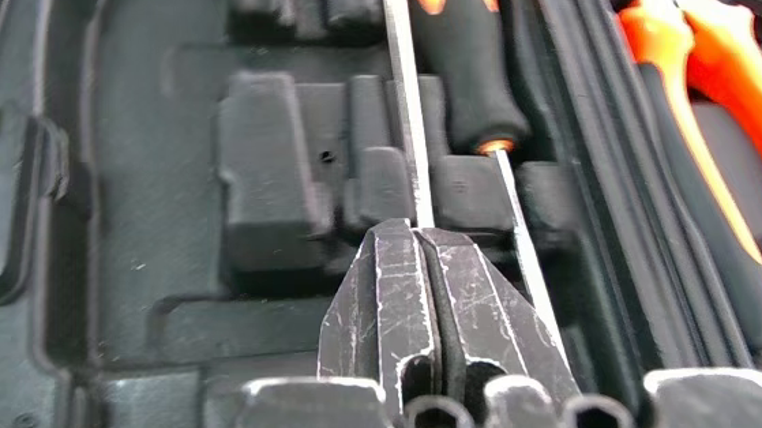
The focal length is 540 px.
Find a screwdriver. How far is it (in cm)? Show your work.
Position in the image: (455, 8)
Opposite edges: (451, 145), (528, 126)
Apparent size = √((528 − 451)² + (145 − 126)²) = 79 px
Real size ≈ 2.1 cm
Distance from the camera = focal length × real size / apparent size = 540 × 2.1 / 79 = 14.4 cm
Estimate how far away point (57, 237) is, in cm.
11.0
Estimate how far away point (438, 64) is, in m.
0.144
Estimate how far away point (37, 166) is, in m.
0.110
